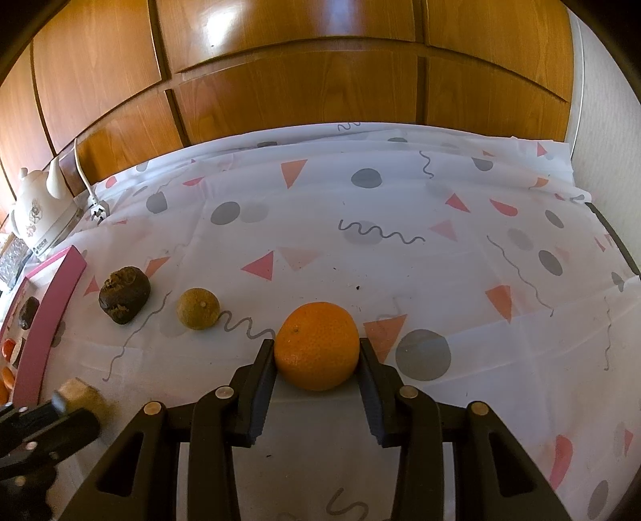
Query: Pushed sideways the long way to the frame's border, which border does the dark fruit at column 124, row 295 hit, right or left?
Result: Right
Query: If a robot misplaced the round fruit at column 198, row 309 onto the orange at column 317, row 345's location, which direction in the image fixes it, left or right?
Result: Left
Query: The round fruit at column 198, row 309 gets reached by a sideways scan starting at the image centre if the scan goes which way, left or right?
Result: Left
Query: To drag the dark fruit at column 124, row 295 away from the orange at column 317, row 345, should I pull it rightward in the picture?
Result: No
